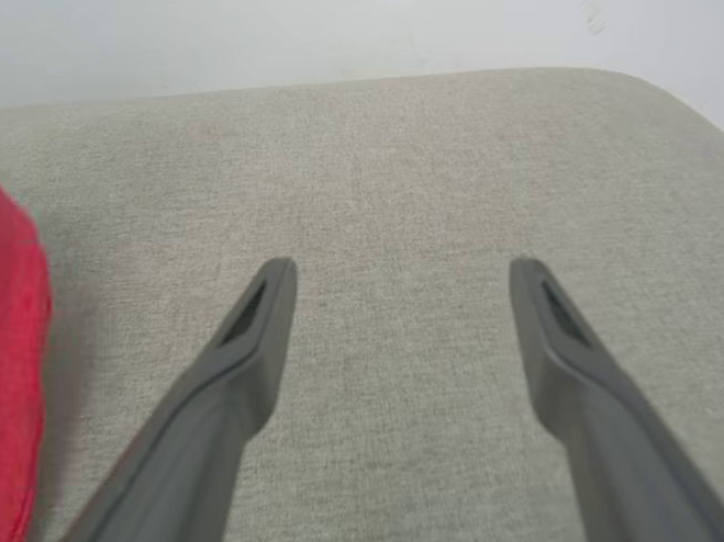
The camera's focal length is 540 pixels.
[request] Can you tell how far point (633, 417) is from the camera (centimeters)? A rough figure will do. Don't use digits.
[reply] seven centimetres
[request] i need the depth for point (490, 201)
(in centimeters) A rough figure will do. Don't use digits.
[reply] twenty-eight centimetres
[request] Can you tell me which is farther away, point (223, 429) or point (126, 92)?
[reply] point (126, 92)
